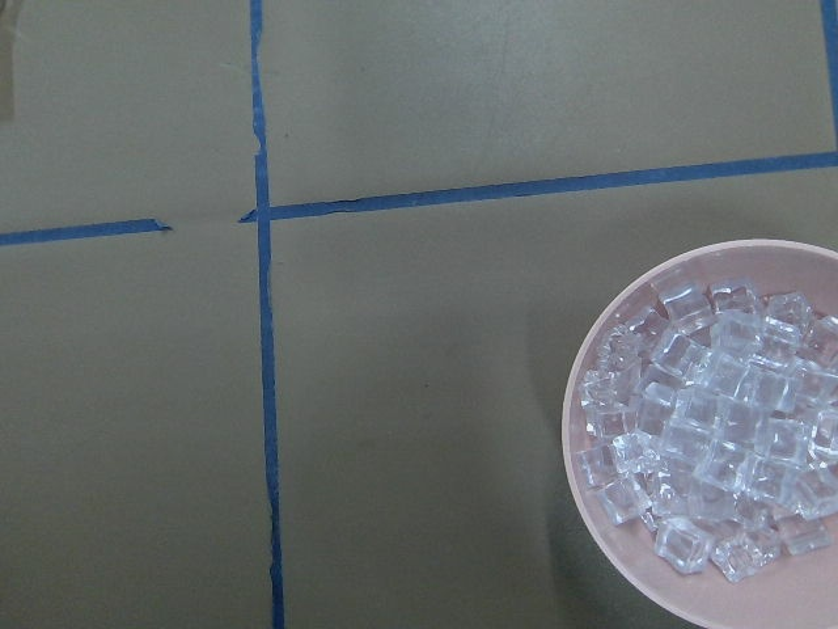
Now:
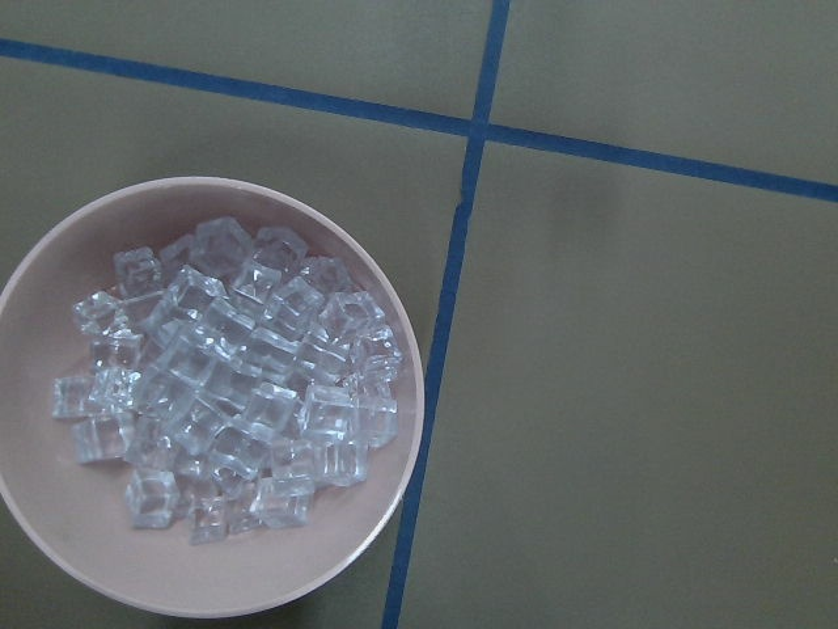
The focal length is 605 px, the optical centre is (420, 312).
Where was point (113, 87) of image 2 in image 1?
[519, 204]
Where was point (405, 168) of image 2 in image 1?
[792, 205]
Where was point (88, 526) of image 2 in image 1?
[654, 577]
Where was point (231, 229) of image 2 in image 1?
[693, 289]
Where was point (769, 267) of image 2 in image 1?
out of view
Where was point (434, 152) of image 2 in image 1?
[814, 185]
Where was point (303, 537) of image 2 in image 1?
out of view
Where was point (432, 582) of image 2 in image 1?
out of view
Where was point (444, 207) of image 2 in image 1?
out of view
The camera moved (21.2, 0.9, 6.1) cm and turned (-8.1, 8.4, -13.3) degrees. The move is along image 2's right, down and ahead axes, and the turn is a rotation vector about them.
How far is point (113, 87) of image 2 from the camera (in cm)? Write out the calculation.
Same point in image 1: (519, 204)
Lens distortion: small
With the camera's turn undone = (519, 204) rotated by (8.1, -8.4, 13.3) degrees = (464, 132)
Disparity in x = 464 − 113 = 351 px
Pixels from centre = 464 − 420 = 44 px
Depth = (focal length × move right − pixels from centre × move ahead) ÷ disparity = (605 × 21.2 − 44 × 6.1) ÷ 351 = (12826 − 268.4) ÷ 351 = 12557.6 ÷ 351 = 35.8 cm
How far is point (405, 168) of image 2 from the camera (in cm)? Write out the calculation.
Same point in image 1: (792, 205)
Lens distortion: small
With the camera's turn undone = (792, 205) rotated by (8.1, -8.4, 13.3) degrees = (710, 202)
Disparity in x = 710 − 405 = 305 px
Pixels from centre = 710 − 420 = 290 px
Depth = (focal length × move right − pixels from centre × move ahead) ÷ disparity = (605 × 21.2 − 290 × 6.1) ÷ 305 = (12826 − 1769) ÷ 305 = 11057 ÷ 305 = 36.3 cm
